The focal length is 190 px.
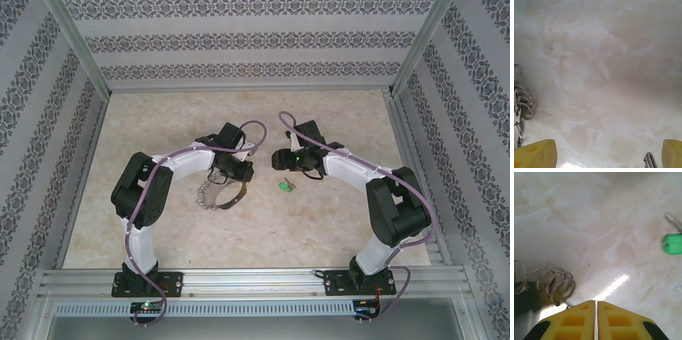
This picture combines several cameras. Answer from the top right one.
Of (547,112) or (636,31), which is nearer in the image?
(636,31)

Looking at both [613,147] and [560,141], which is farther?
[560,141]

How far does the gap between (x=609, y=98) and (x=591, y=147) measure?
4.8 centimetres

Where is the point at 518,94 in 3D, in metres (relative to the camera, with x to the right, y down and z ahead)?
(-0.088, 0.011, 0.211)

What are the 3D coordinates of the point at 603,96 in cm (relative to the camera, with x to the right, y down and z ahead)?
(0.5, 1.1, 16.8)

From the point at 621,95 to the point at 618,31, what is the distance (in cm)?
5.7

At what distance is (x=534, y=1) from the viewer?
20.6 centimetres

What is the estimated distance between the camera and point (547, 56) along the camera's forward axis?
196 millimetres

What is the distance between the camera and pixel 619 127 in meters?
0.161

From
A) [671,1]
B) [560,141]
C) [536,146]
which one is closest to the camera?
[536,146]

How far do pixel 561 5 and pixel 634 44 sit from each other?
9.0cm

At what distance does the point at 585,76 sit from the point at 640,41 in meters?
0.061

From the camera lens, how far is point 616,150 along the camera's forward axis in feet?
0.528

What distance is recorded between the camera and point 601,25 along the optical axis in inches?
6.72

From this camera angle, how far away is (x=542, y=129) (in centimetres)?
19.5

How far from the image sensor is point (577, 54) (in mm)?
181

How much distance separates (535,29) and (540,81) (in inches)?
2.28

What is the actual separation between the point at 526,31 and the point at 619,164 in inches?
6.68

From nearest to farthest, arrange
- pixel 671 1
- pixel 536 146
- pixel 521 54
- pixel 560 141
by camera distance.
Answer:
pixel 536 146, pixel 671 1, pixel 560 141, pixel 521 54

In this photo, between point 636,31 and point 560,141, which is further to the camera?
point 560,141

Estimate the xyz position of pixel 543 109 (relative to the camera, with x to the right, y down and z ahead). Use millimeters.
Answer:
(-56, 26, 196)

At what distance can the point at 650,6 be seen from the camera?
0.152 meters

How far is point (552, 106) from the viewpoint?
0.191 m
